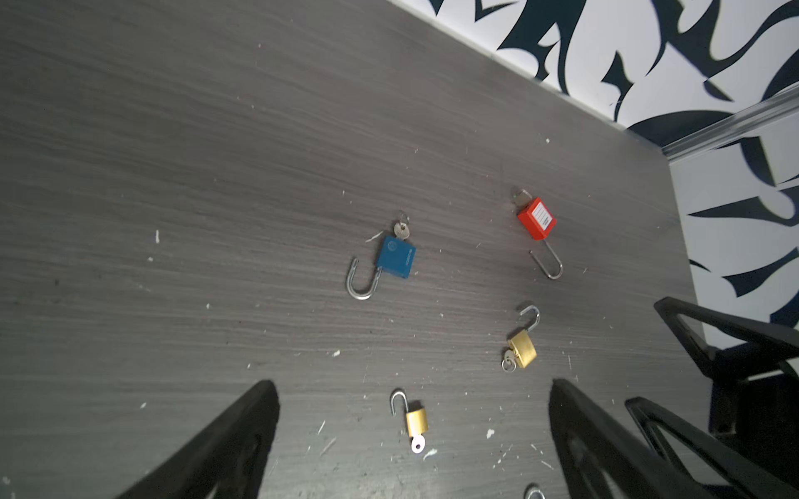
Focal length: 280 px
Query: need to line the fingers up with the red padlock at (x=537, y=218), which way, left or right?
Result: I'm going with right.
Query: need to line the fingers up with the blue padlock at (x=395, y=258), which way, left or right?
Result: I'm going with left.
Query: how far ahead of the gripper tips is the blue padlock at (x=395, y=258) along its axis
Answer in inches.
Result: Looks like 7.9 in.
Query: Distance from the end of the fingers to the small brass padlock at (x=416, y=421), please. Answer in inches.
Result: It's 8.5 in.
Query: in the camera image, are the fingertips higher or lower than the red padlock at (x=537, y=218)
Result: In the camera image, the fingertips appear lower than the red padlock at (x=537, y=218).
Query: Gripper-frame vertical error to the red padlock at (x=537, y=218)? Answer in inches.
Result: In the end effector's frame, the vertical correction needed to align with the red padlock at (x=537, y=218) is 2.6 in down.
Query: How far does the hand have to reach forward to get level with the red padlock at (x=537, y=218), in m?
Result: 0.302 m forward.
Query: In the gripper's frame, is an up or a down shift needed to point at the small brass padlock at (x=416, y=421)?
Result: The gripper should go down.
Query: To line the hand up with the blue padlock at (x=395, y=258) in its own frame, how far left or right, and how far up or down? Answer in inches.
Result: It's 0.5 in left and 2.6 in down in the gripper's frame.
